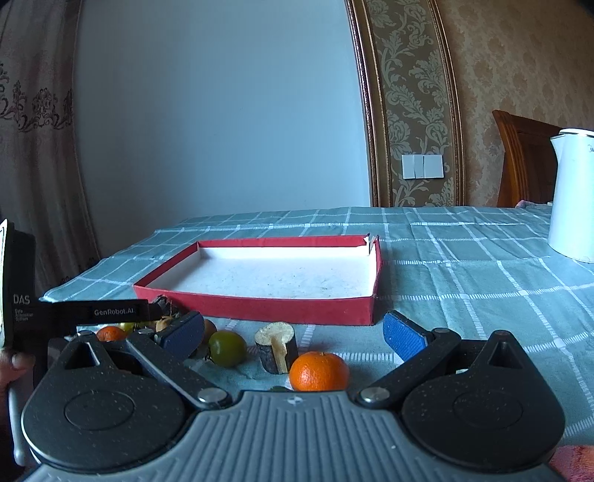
<question>What's the distance to the green tomato at <227, 349> from the camera position (cm)?</question>
<answer>22.7 cm</answer>
<question>The surface at <265, 263> closer than 74 cm to the lens?</question>
<answer>yes</answer>
<question>Depth order question: does the mandarin at <319, 372> come after the surface at <250, 173> going away from the camera?</question>
<answer>no</answer>
<question>Depth-wise, which is further back, the surface at <237, 227> or the surface at <326, 91>?</question>
<answer>the surface at <326, 91></answer>
<question>From the camera, how far is the wooden chair at <524, 159> (cm)?</question>
<answer>83.3 cm</answer>
<question>Work out how far the surface at <470, 167> is from the camera's viewpoint. Give it in cm.</question>
<answer>96.6 cm</answer>
<question>So how far away from us is the surface at <188, 68> in this picture (cm)?</question>
<answer>87.9 cm</answer>
<question>Is the surface at <204, 59> more than 45 cm from where the picture was taken?</question>
<answer>yes</answer>
